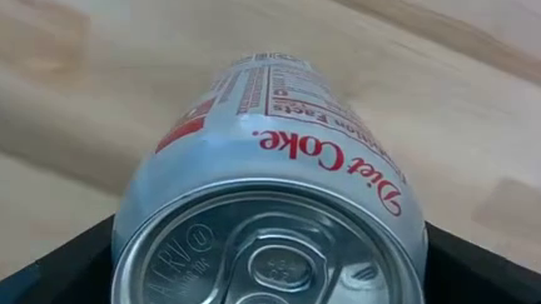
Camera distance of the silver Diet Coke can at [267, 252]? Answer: 71 mm
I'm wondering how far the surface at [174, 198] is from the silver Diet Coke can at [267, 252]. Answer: 19 mm
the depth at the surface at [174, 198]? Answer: 67 mm
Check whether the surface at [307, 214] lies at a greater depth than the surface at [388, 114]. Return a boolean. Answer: False
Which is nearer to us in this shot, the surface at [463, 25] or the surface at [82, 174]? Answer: The surface at [463, 25]
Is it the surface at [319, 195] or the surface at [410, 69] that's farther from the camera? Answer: The surface at [410, 69]
